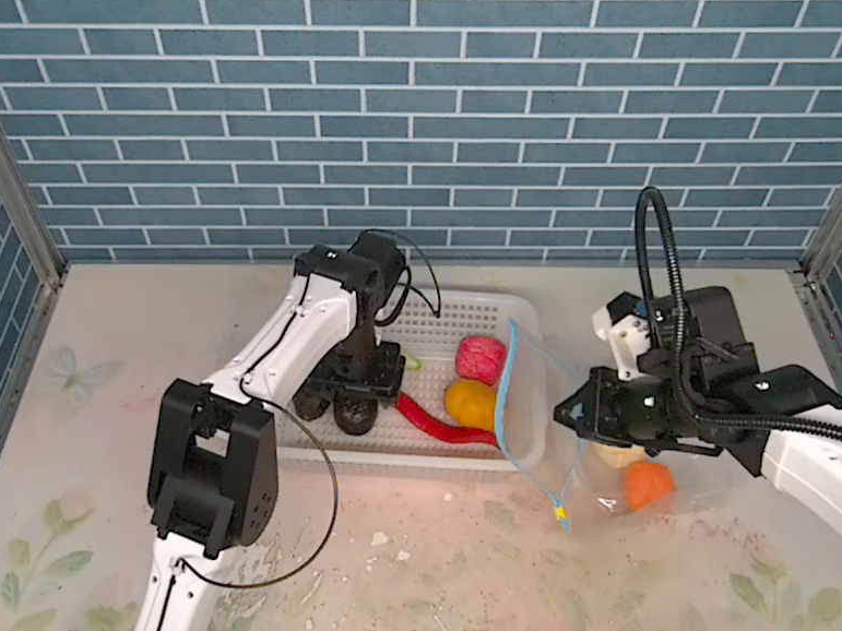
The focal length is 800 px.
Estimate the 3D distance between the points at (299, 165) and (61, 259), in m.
0.432
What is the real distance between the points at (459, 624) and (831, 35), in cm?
83.4
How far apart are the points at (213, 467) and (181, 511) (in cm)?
4.3
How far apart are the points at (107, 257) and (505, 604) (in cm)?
81.0
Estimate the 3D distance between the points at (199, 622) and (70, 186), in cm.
73.3
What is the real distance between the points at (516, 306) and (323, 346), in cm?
38.1
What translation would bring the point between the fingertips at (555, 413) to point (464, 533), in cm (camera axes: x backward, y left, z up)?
-11.6, 8.6, -15.4
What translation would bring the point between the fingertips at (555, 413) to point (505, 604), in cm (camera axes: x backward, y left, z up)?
-6.4, 4.5, -22.1
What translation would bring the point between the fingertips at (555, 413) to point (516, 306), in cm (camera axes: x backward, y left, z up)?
-21.3, 1.2, 12.0
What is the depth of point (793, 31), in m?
0.980
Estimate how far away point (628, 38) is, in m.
0.983
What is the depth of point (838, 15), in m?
0.966
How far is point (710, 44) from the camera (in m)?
0.992
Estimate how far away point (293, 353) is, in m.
0.696
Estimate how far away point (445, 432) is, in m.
1.018
